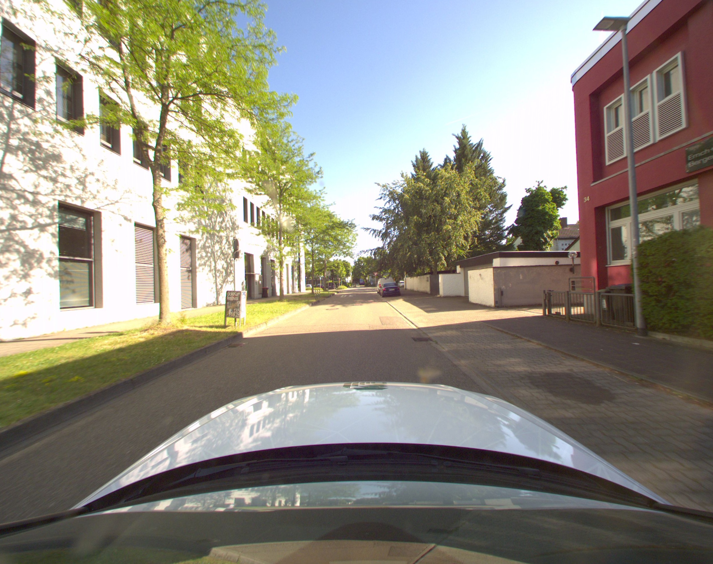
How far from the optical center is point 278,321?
11.6 meters

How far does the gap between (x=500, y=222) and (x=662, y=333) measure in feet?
74.1

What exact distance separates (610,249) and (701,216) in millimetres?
2637

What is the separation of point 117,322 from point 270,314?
18.8ft

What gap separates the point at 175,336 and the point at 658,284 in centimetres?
1169

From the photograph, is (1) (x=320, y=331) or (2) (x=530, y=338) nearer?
(2) (x=530, y=338)

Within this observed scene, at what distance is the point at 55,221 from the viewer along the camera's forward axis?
9.07m

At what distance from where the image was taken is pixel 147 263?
1329 centimetres

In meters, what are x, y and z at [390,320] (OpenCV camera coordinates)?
(1.14, 1.57, 10.49)

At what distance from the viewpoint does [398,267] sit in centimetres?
2652

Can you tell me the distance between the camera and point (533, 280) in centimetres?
1278

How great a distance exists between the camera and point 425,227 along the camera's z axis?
2488 centimetres

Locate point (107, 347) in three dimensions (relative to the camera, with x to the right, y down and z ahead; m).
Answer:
(-5.75, 1.51, 6.05)

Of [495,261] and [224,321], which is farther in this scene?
[495,261]

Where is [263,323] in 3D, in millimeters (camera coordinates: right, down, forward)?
(-3680, 1616, 10015)

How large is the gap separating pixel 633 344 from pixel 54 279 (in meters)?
16.2

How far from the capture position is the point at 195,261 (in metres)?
16.7

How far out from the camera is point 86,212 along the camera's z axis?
10435mm

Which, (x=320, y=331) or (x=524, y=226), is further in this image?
(x=524, y=226)

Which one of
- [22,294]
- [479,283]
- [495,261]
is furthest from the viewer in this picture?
[495,261]

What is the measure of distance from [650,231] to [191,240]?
71.7 feet

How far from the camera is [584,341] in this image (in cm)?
574

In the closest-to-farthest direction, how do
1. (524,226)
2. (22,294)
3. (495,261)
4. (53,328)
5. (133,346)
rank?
(133,346)
(22,294)
(53,328)
(495,261)
(524,226)
